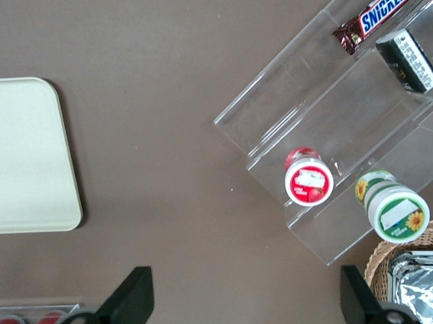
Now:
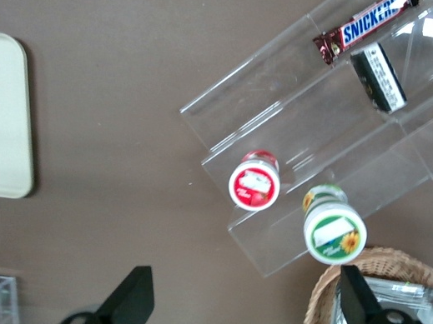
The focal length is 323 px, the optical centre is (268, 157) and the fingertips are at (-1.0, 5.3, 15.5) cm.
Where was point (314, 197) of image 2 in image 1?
[369, 184]
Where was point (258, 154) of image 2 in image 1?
[301, 152]
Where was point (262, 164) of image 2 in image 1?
[314, 161]
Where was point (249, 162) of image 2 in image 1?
[301, 162]
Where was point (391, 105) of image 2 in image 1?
[426, 85]
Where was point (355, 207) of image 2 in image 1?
[410, 187]
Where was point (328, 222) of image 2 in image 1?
[393, 206]
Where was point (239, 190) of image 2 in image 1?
[295, 189]
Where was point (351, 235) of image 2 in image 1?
[416, 214]
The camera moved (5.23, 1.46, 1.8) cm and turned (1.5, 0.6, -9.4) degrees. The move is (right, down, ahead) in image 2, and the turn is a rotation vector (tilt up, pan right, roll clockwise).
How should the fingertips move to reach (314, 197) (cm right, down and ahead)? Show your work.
In image 1: (369, 184)
Lens distortion: small
Without the rotation = (369, 184) rotated by (-1.5, -0.6, 9.4) degrees = (359, 208)
Shift in x = 359 - 314 = 45 px
Pixels from centre = 359 - 268 = 91 px
Depth = (focal length * move right - pixels from centre * move ahead) / shift = (323 * 5.23 - 91 * 1.8) / 45 = (1689.29 - 163.8) / 45 = 1525.49 / 45 = 33.9 cm
Right of the camera = (x - centre x) * depth / focal length = (314 - 268) * 33.9 / 323 = 4.8 cm
Down from the camera = (y - centre y) * depth / focal length = (197 - 157) * 33.9 / 323 = 4.2 cm
From the fingertips = (right, down, depth) - fingertips = (4.8, 4.2, 33.9) - (-1.0, 5.3, 15.5) = (5.8, -1.1, 18.4) cm
Is that point where the fingertips would close? no
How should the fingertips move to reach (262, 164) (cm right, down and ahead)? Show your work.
In image 1: (314, 161)
Lens distortion: small
Without the rotation = (314, 161) rotated by (-1.5, -0.6, 9.4) degrees = (309, 177)
Shift in x = 309 - 262 = 47 px
Pixels from centre = 309 - 268 = 41 px
Depth = (focal length * move right - pixels from centre * move ahead) / shift = (323 * 5.23 - 41 * 1.8) / 47 = (1689.29 - 73.8) / 47 = 1615.49 / 47 = 34.4 cm
Right of the camera = (x - centre x) * depth / focal length = (262 - 268) * 34.4 / 323 = -0.6 cm
Down from the camera = (y - centre y) * depth / focal length = (164 - 157) * 34.4 / 323 = 0.7 cm
From the fingertips = (right, down, depth) - fingertips = (-0.6, 0.7, 34.4) - (-1.0, 5.3, 15.5) = (0.4, -4.6, 18.9) cm
Is that point where the fingertips would close? no
